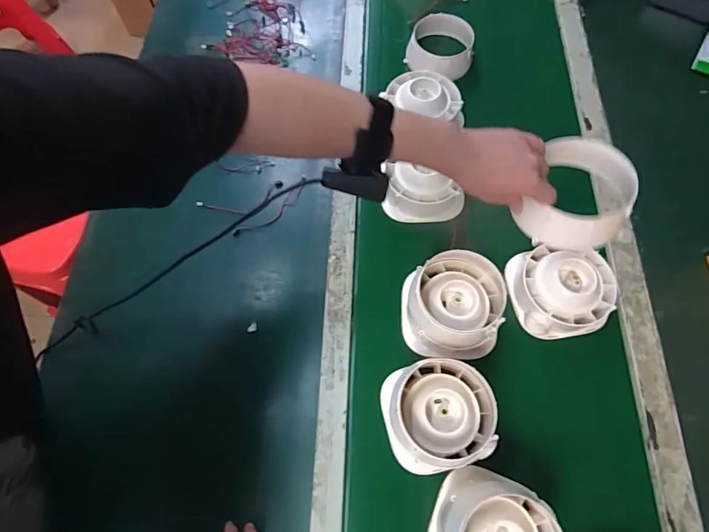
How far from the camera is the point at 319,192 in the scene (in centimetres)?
68.4

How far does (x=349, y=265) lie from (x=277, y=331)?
147 millimetres

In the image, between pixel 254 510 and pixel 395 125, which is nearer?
pixel 395 125

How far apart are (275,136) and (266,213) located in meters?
0.299

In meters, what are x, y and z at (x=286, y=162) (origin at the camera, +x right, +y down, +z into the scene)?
(-0.118, -0.178, 0.710)

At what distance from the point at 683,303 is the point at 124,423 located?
2.692 feet

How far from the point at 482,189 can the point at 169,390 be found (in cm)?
49.2

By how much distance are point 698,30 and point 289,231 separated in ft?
2.880

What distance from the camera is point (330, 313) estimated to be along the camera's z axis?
24.04 inches

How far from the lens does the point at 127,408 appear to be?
556 millimetres

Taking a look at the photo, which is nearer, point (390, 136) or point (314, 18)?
point (390, 136)

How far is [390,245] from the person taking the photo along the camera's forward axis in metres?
0.824

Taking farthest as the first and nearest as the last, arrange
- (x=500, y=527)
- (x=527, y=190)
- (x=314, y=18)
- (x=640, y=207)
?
(x=314, y=18)
(x=640, y=207)
(x=500, y=527)
(x=527, y=190)

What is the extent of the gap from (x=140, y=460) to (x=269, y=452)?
0.164 metres

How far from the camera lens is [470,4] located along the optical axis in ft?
2.857

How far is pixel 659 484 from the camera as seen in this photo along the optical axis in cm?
52.6

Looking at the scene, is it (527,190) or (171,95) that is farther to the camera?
(527,190)

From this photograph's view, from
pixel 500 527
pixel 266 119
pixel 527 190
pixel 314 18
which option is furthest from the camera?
pixel 314 18

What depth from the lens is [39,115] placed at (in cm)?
26.8

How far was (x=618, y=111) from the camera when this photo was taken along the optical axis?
0.788m

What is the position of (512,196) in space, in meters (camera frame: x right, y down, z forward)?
(0.167, -0.073, 0.434)

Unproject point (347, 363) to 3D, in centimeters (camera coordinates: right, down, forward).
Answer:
(-1.1, 13.9, 58.7)

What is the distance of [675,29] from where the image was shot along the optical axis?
31.80 inches
